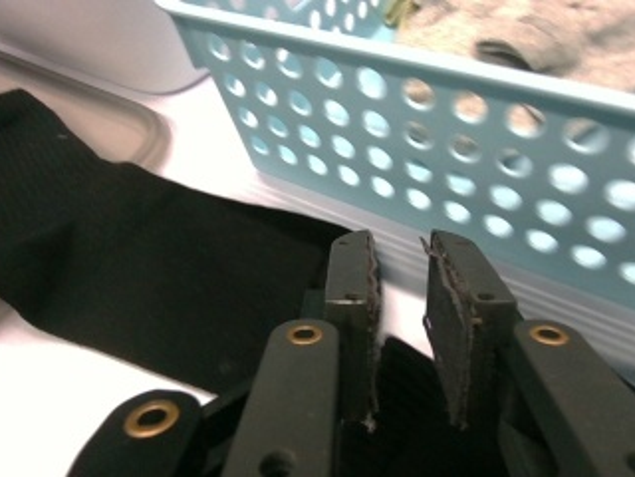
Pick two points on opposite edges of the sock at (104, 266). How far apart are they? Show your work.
True size ≈ 8.0 cm
Endpoints: (73, 340), (145, 172)
Apparent size = √((145 - 73)² + (340 - 172)²) = 183 px
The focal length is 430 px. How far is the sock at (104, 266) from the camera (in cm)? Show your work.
Distance = focal length · true size / apparent size = 430 · 8.0 / 183 = 18.8 cm
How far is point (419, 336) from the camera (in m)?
0.151
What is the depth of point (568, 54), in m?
0.190
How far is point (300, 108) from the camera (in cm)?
15.3
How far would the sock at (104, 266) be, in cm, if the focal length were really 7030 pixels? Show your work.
Distance = focal length · true size / apparent size = 7030 · 8.0 / 183 = 307.3 cm
